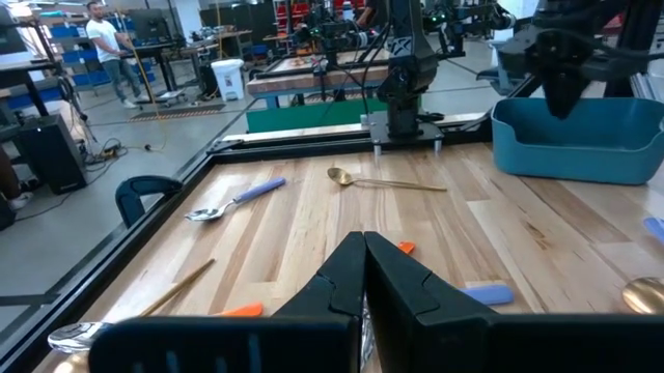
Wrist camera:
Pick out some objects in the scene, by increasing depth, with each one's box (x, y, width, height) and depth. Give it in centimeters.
spoon with purple handle: [186, 177, 99, 44]; 46.1 cm
teal plastic bin: [492, 98, 172, 86]; 48.8 cm
gold spoon: [327, 168, 120, 24]; 52.3 cm
black computer tower: [19, 115, 68, 80]; 290.8 cm
black computer monitor: [129, 9, 41, 30]; 433.0 cm
white trash bin: [211, 59, 33, 43]; 499.2 cm
black computer tower: [199, 63, 22, 34]; 520.5 cm

